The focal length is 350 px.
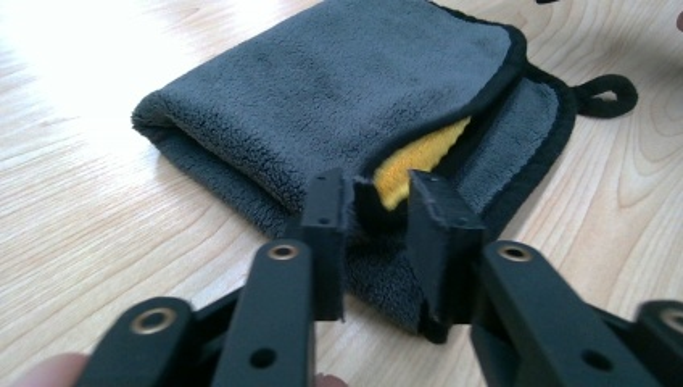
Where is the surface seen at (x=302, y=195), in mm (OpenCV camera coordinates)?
(-13, 1, 116)

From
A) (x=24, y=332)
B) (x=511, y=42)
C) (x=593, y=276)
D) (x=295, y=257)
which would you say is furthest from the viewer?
(x=511, y=42)

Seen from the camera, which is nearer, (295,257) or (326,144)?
(295,257)

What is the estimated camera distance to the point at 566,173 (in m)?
0.177

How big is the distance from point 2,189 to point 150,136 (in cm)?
6.1

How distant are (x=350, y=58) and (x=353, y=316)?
0.130 meters

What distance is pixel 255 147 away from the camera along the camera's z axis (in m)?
0.138

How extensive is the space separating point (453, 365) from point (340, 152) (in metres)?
0.086

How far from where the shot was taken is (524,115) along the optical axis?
0.627ft

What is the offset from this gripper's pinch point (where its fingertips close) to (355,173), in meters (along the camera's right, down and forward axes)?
(-0.005, -0.014, 0.002)

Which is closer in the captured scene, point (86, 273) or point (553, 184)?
point (86, 273)

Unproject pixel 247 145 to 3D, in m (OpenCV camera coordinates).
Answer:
(-0.038, -0.019, 0.139)

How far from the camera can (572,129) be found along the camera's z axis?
7.49 inches

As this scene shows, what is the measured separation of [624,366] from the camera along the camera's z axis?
4.6cm

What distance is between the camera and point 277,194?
0.124 meters

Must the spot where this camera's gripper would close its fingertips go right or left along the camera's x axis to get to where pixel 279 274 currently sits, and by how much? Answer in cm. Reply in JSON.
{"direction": "left", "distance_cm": 2.1}

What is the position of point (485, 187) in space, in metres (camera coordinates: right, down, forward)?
(0.064, -0.003, 0.156)

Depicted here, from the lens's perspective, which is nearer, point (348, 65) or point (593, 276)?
point (593, 276)

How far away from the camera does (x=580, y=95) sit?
0.211m

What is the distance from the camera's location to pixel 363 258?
0.115 m

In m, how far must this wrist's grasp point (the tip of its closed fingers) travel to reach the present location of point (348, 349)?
0.046

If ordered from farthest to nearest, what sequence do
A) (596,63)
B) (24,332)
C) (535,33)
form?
(535,33), (596,63), (24,332)

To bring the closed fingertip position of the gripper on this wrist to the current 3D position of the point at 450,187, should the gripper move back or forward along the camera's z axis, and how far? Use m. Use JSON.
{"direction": "back", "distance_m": 0.018}

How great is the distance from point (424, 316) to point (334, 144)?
2.91 inches

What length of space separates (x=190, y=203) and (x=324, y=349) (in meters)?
0.082

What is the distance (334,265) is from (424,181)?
0.039 metres

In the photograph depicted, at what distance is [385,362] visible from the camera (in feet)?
0.382
